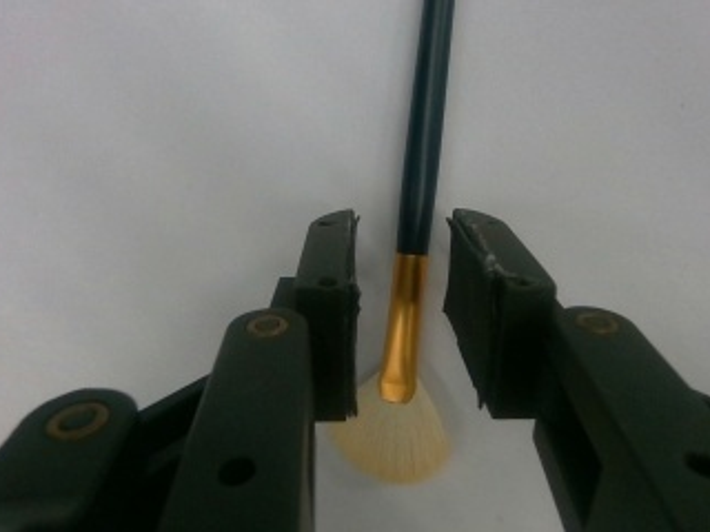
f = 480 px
- distance the spot at pixel column 693, row 262 to the spot at pixel column 325, row 477 (cm): 10.6
- depth at the spot at pixel column 305, row 127 (cm): 11.6
- the spot at pixel column 487, row 114 z-depth (cm): 11.2
- the spot at pixel column 325, row 477 camera distance (cm): 12.7
- the spot at pixel column 693, row 262 distance from lens (cm): 11.3
- point-to-point distance the spot at pixel column 487, row 114–the spot at pixel column 695, row 233 (cm): 5.8
